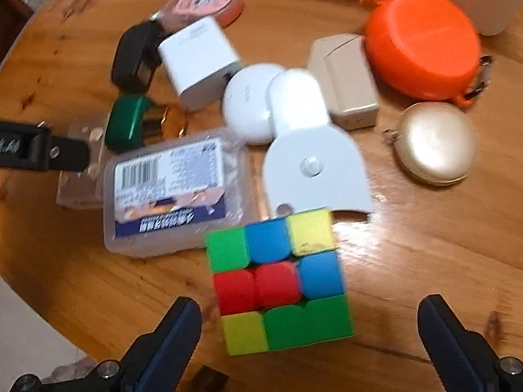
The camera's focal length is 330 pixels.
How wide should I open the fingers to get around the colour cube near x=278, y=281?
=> Just about 2.0 in.
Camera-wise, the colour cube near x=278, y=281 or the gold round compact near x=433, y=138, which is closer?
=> The colour cube is in front.
